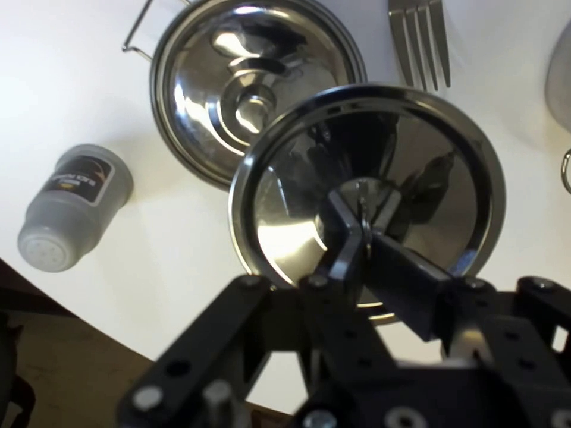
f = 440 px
The longest side of the grey shaker is approximately 8 cm.
In this photo, of the covered steel pot and the grey shaker, the one closer to the camera is the covered steel pot.
Along the camera's viewing axis, the fork is 21 cm out.
A string stretched from the covered steel pot near column 262, row 78 to the grey shaker near column 77, row 202 would measure 12 cm.
